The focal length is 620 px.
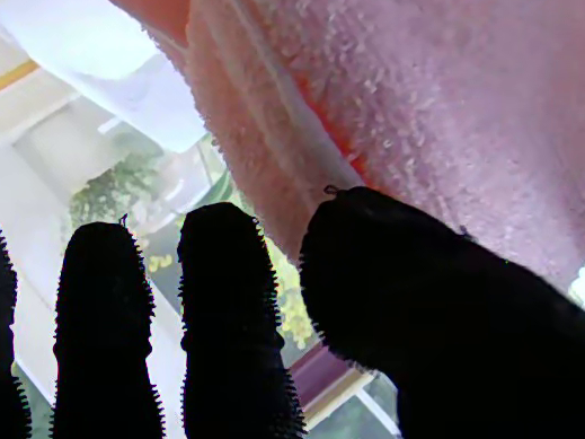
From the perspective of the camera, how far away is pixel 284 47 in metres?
0.107

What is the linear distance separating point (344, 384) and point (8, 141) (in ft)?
1.082

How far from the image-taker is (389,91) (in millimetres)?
117

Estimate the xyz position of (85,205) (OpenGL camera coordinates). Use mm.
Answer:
(-174, 12, -498)

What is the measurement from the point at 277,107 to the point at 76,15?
1.621 ft

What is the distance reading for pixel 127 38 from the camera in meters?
0.555

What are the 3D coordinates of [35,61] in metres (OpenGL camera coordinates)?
(-0.222, 0.139, -0.509)

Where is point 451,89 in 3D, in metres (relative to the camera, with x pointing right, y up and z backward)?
(0.028, 0.024, -0.126)

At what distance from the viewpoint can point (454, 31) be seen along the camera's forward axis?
126 millimetres

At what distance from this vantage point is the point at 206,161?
568 mm

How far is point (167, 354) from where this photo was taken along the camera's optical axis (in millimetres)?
496

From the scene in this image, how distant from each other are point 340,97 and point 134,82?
0.473m

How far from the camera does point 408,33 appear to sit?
119 mm

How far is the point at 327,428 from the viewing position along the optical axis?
543 mm

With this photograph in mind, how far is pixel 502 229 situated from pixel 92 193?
1.396 ft

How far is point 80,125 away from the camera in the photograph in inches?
20.28

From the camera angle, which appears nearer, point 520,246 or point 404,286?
point 404,286

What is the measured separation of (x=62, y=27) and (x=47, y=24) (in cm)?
1.3

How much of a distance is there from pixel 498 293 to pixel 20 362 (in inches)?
17.42
